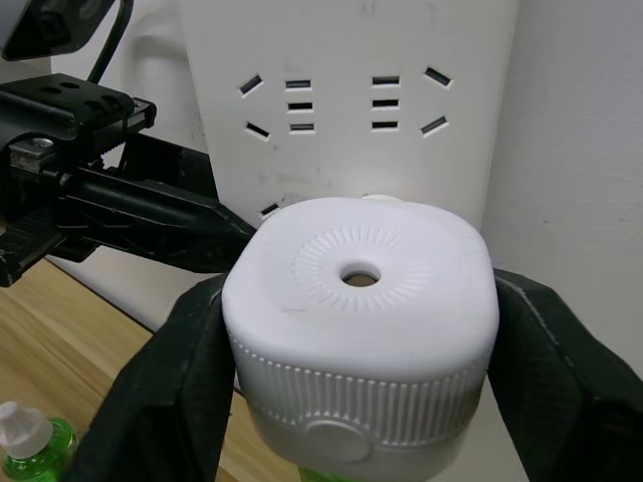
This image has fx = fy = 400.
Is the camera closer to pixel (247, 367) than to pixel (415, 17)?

Yes

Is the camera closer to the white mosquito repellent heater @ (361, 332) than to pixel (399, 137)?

Yes

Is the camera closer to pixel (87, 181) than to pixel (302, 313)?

No

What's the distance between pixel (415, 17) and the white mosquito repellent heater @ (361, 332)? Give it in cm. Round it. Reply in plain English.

About 8 centimeters, straight-line.

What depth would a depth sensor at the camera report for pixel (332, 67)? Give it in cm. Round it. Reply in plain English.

Pixel (332, 67) sits about 10 centimeters away.

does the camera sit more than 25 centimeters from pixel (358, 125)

No

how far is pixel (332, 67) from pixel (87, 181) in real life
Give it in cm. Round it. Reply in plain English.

~9 centimeters

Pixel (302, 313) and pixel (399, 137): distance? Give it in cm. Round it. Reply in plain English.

My estimate is 6 centimeters.

